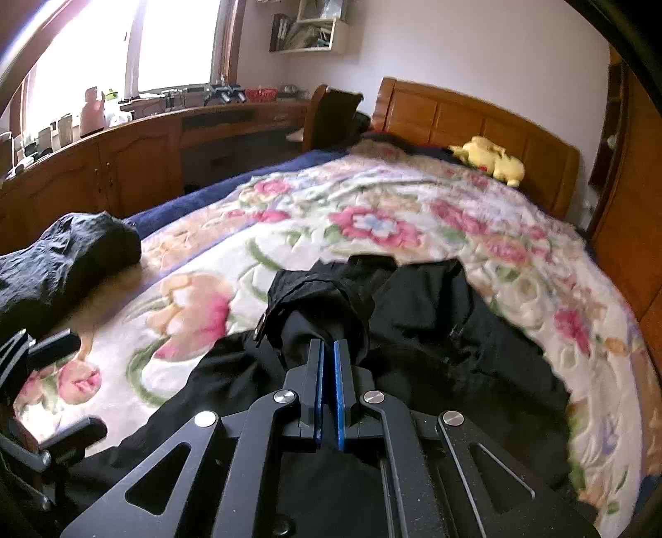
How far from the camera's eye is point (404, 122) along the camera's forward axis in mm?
1393

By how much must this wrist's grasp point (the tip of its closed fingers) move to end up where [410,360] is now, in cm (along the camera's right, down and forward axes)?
(8.4, 4.5, 12.3)

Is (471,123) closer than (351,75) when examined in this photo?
Yes

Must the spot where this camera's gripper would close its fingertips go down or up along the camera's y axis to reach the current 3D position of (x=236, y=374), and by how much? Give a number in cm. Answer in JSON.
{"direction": "down", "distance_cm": 5.8}

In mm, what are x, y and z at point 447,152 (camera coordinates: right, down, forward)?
(666, -732, 1193)

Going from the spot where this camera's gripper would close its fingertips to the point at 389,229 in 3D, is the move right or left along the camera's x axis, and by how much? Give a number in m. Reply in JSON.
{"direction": "right", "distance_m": 0.149}

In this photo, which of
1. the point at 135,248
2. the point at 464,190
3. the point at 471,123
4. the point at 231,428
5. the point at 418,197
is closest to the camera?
the point at 231,428

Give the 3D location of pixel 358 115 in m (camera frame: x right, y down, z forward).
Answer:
(0.193, -1.099, 1.414)

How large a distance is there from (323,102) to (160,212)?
86.4cm

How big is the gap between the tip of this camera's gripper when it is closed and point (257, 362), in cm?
14.9

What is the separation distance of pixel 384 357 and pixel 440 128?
1.63m

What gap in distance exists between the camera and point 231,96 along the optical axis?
1.12 meters

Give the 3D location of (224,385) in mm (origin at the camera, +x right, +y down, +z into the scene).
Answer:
(-103, 102, 223)

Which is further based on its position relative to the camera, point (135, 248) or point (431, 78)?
point (431, 78)

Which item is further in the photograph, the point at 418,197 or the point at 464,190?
the point at 464,190

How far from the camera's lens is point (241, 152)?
51.87 inches

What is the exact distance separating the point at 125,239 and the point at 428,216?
773 mm

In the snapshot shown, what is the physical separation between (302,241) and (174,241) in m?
0.29

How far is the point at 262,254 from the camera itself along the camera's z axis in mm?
477

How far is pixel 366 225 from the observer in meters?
0.61

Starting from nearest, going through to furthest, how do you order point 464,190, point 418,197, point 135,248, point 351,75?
point 135,248 < point 418,197 < point 464,190 < point 351,75

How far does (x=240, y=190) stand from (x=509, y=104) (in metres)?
1.70

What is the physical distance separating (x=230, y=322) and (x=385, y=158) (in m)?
1.15

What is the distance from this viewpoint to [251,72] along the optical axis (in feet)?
4.39

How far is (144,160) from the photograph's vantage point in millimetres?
776

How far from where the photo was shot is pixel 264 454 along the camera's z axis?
0.05 m

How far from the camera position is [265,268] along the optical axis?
446 mm
